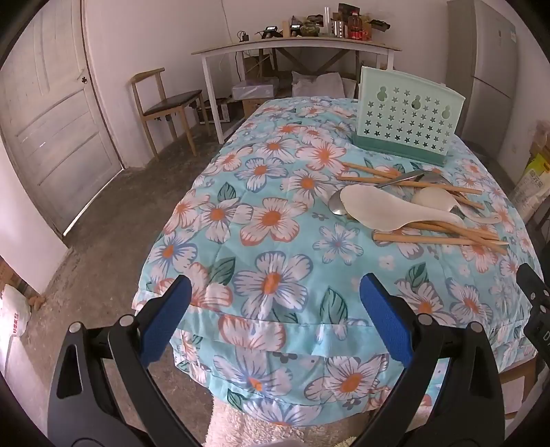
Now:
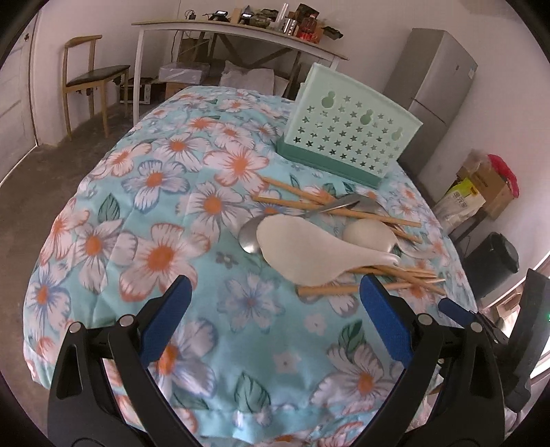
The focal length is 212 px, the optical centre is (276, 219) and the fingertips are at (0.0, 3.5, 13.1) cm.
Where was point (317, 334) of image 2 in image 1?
[388, 270]
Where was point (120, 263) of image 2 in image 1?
[240, 223]
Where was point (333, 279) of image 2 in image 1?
[400, 229]
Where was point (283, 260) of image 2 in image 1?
[361, 214]
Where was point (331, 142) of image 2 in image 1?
[394, 129]
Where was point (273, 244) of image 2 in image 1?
[353, 203]
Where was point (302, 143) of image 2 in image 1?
[371, 133]
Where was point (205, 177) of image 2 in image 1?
[299, 166]
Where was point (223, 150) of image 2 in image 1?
[310, 145]
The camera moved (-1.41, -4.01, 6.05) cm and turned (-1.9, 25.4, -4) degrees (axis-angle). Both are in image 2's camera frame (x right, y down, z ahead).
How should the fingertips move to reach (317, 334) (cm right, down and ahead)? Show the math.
In image 1: (388, 270)
Lens distortion: too large to triangulate
Depth ≈ 13.5 cm
Right of the camera ≈ 3.0 cm
Down from the camera ≈ 8.4 cm
From the fingertips = (right, down, depth) - fingertips = (3.0, 8.4, 13.5) - (0.0, 3.5, 13.1) = (3.0, 4.9, 0.4) cm
Between the fingers? no
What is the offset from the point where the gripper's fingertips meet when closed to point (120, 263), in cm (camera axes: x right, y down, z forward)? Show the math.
In image 1: (240, 223)
Lens distortion: too large to triangulate
Depth ≈ 11.9 cm
Right of the camera ≈ -11.2 cm
Down from the camera ≈ 3.2 cm
From the fingertips = (right, down, depth) - fingertips = (-11.2, 3.2, 11.9) - (0.0, 3.5, 13.1) = (-11.2, -0.3, -1.2) cm
Between the fingers? no
